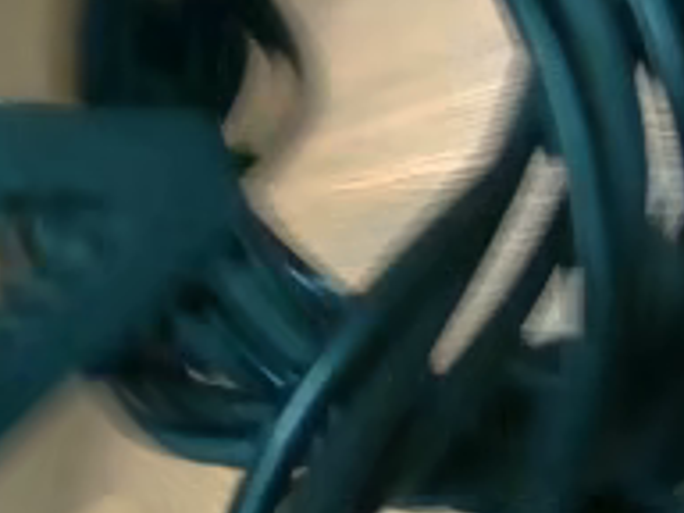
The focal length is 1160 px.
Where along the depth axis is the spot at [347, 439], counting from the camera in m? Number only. 0.095
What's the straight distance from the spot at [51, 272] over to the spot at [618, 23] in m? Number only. 0.061
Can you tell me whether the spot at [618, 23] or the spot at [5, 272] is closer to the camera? spot at [618, 23]
